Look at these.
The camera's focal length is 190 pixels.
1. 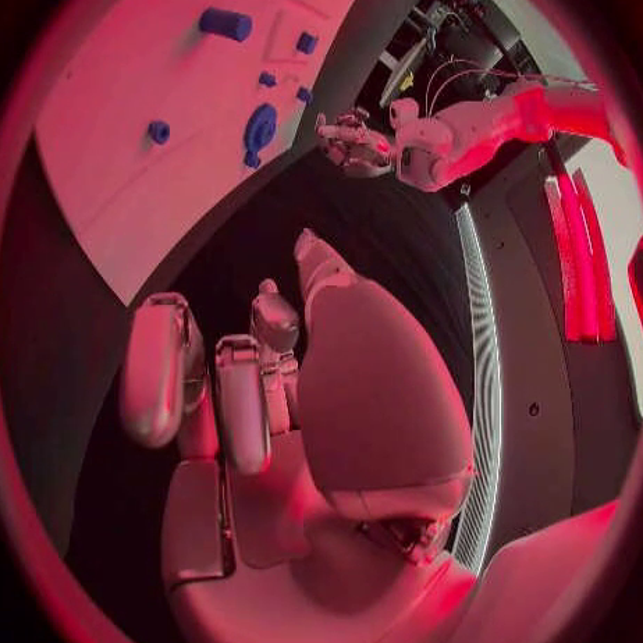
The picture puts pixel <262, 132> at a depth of 0.198 m.
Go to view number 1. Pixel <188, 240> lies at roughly 0.234 m from the camera.
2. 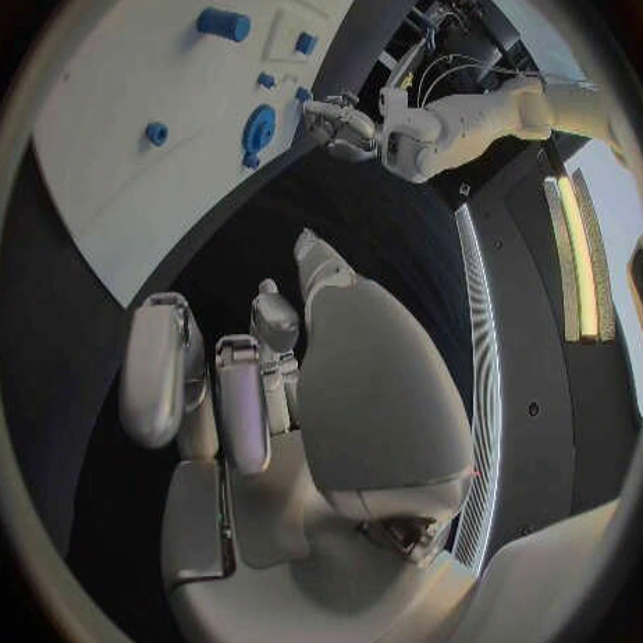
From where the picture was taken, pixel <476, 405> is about 1.055 m away.
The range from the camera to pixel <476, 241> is 1.711 m.
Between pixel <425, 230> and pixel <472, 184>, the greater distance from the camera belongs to pixel <472, 184>.
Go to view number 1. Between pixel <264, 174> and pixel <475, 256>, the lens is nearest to pixel <264, 174>.
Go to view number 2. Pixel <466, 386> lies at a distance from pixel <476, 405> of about 0.146 m.
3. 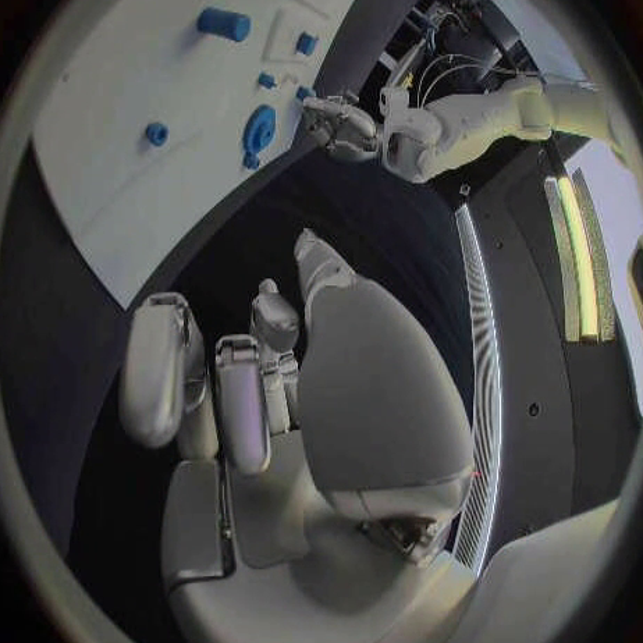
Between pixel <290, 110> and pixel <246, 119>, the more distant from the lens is pixel <290, 110>.
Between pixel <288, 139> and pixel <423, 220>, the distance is 1.560 m.
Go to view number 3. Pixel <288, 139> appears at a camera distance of 0.309 m.
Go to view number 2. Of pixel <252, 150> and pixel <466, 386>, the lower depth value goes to pixel <252, 150>.
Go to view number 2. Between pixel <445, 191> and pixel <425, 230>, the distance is 1.500 m.
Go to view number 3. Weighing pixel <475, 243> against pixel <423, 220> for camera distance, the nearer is pixel <423, 220>.
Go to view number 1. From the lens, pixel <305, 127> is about 0.352 m away.
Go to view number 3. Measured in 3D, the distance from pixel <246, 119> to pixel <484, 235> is 2.587 m.
